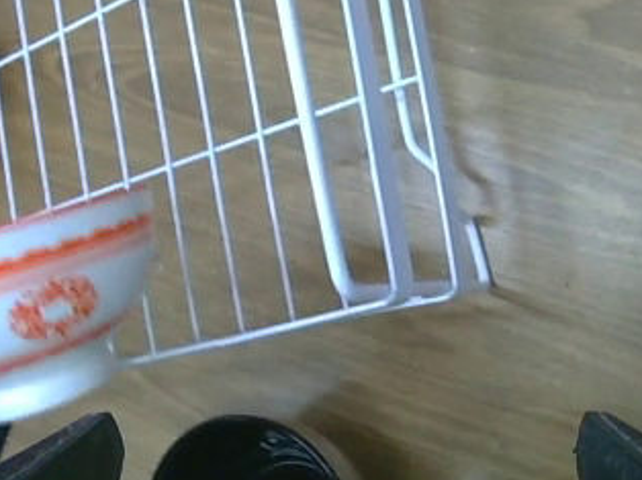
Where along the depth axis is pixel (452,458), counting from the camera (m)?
0.351
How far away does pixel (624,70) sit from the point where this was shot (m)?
0.323
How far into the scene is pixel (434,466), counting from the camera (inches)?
14.0
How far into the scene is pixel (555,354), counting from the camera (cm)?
33.1
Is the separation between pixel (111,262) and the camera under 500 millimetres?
Yes.
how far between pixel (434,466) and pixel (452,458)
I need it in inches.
0.4
